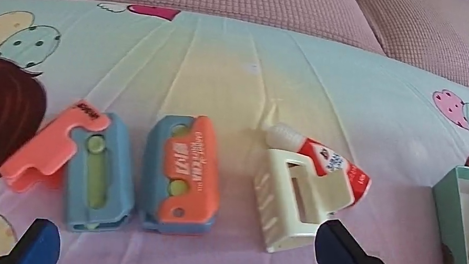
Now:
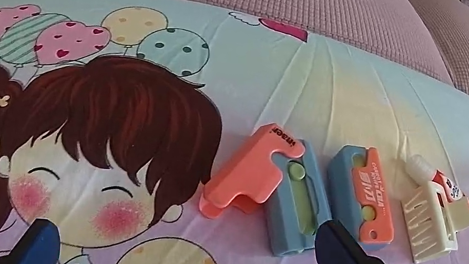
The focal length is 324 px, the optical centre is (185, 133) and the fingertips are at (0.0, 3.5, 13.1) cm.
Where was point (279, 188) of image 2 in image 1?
[71, 161]
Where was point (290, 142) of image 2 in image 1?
[93, 115]
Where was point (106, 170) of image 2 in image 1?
out of view
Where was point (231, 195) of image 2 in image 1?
[20, 168]
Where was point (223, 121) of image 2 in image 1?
[48, 104]
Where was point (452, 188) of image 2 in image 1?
[331, 159]
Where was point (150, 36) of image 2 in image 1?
[13, 36]
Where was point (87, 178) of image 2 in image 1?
out of view
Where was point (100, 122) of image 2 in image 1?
out of view
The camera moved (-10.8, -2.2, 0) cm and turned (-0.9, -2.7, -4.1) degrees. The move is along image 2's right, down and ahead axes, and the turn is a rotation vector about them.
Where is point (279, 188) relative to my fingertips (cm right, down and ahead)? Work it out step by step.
Match in image 1: (71, 161)
Lens distortion: small
Without the rotation = (71, 161) rotated by (0.9, 2.7, 4.1) degrees = (86, 148)
Disparity in x = 86 - 279 = -193 px
Pixels from centre = 86 - 185 = -99 px
Depth = (focal length · move right - pixels from centre · move ahead) / disparity = (324 · (-10.8) - (-99) · 0) / (-193) = (-3499.2 - 0) / (-193) = -3499.2 / (-193) = 18.1 cm
Right of the camera ≈ 5.5 cm
Down from the camera ≈ 3.2 cm
Offset = (right, down, depth) - fingertips = (5.5, 3.2, 18.1) - (0.0, 3.5, 13.1) = (5.5, -0.3, 5.0) cm
Is that point where the fingertips would close? no
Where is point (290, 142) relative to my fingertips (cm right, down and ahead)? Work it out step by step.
Match in image 1: (93, 115)
Lens distortion: small
Without the rotation = (93, 115) rotated by (0.9, 2.7, 4.1) degrees = (111, 104)
Disparity in x = 111 - 290 = -179 px
Pixels from centre = 111 - 185 = -74 px
Depth = (focal length · move right - pixels from centre · move ahead) / disparity = (324 · (-10.8) - (-74) · 0) / (-179) = (-3499.2 - 0) / (-179) = -3499.2 / (-179) = 19.5 cm
Right of the camera ≈ 6.6 cm
Down from the camera ≈ 0.5 cm
Offset = (right, down, depth) - fingertips = (6.6, 0.5, 19.5) - (0.0, 3.5, 13.1) = (6.6, -3.0, 6.4) cm
Is that point where the fingertips would close? no
